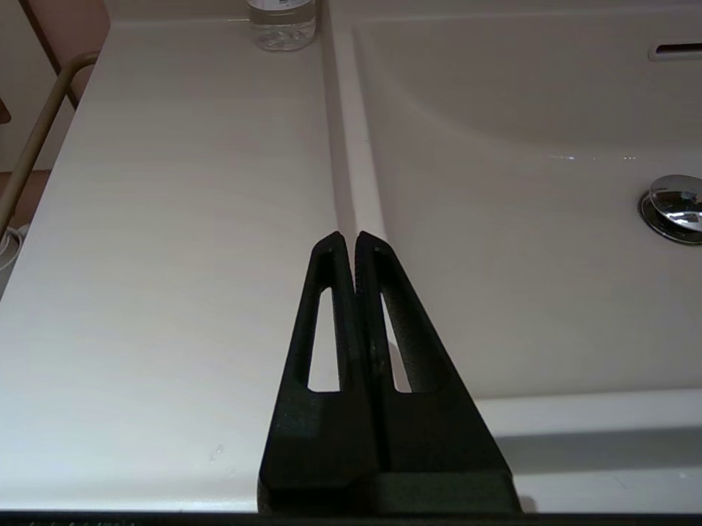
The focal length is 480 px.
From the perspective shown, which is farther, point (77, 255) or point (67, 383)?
point (77, 255)

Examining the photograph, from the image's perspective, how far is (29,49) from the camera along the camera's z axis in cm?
56.6

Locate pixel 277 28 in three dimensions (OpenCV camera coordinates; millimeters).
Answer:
(-76, -238, 481)

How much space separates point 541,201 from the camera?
45.2 centimetres

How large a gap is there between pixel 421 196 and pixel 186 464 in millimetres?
274

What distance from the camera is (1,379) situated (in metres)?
0.27

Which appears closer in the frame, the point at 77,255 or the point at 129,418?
the point at 129,418

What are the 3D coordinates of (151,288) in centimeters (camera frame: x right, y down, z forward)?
(-13.6, 1.8, 31.3)

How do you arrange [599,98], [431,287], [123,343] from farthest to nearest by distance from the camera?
[599,98]
[431,287]
[123,343]

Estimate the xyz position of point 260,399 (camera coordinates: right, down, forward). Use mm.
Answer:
(-52, 79, 269)

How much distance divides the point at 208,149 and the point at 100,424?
241mm

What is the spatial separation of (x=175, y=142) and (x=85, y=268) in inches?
5.66

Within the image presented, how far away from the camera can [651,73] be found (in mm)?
451

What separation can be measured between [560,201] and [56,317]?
0.43 metres

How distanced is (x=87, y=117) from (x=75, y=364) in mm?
260

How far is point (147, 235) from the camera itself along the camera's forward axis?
34.2cm

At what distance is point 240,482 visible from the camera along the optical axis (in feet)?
0.79

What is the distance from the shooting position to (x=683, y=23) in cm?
42.5

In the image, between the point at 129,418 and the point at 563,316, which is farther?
the point at 563,316

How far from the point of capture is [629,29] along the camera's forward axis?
1.401ft

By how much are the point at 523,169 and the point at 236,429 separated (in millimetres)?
364

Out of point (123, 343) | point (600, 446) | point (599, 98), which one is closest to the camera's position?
point (600, 446)

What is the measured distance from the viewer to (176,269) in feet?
1.06
